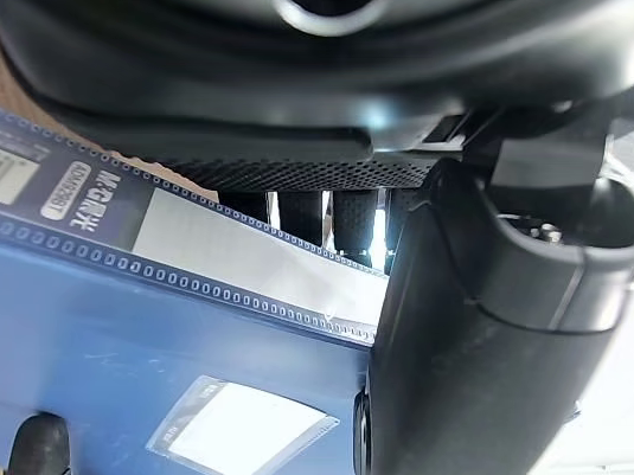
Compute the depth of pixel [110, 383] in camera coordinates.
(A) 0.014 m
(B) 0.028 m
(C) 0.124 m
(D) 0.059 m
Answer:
C
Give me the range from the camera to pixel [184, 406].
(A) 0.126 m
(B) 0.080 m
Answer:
A
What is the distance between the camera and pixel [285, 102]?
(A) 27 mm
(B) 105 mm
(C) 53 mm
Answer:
C
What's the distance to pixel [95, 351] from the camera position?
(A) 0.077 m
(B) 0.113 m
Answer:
B
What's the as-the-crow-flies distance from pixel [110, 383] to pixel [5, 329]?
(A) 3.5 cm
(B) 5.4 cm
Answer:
A
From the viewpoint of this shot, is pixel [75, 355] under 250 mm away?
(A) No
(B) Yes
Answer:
B
